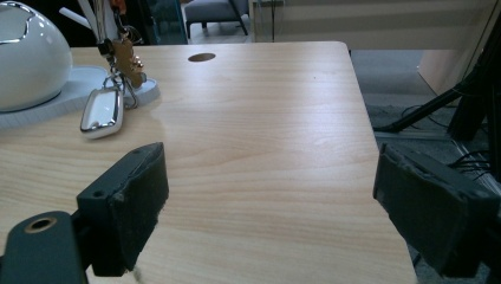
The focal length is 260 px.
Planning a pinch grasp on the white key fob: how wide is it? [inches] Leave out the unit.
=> 1.6
